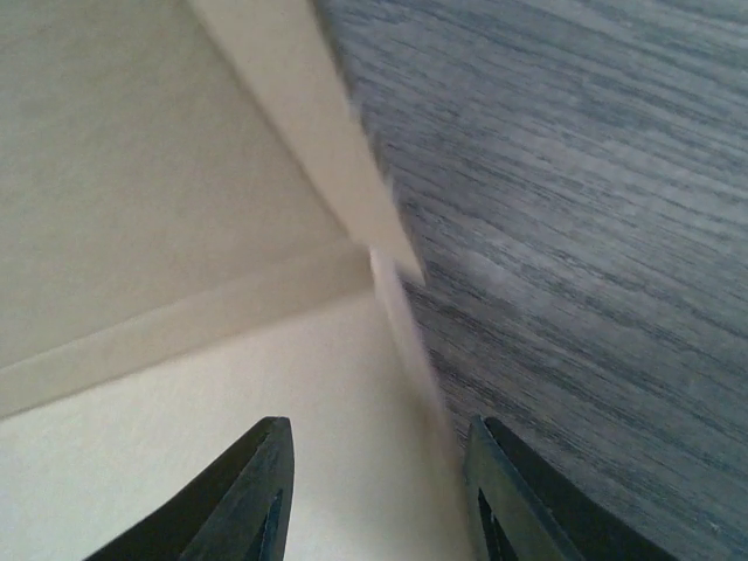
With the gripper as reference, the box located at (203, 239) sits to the left.
